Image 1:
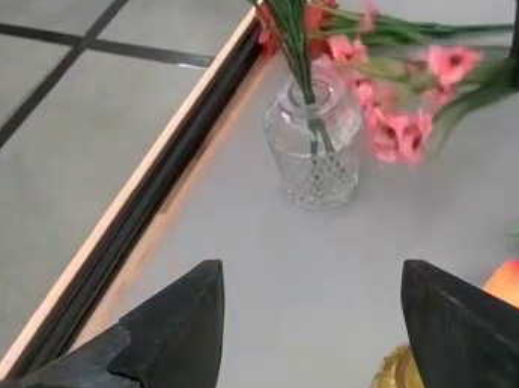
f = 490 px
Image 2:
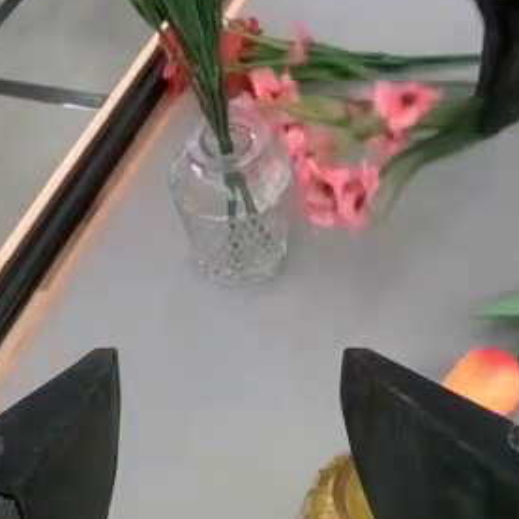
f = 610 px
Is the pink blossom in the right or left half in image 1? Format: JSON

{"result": "right"}

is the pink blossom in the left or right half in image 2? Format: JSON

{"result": "right"}

